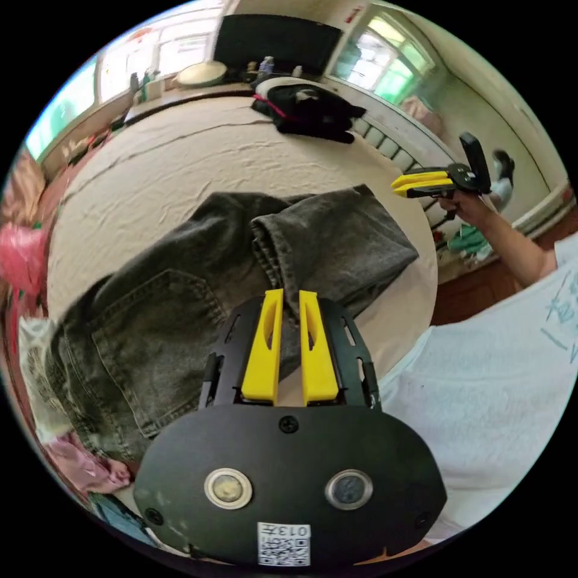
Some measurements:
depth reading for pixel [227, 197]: 11 in.
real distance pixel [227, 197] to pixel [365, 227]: 14 in.
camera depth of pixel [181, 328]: 10 in.
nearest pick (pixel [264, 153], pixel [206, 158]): Pixel [206, 158].
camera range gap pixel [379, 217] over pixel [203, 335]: 7 in.
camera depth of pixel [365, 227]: 16 in.
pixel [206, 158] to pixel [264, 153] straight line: 8 in.
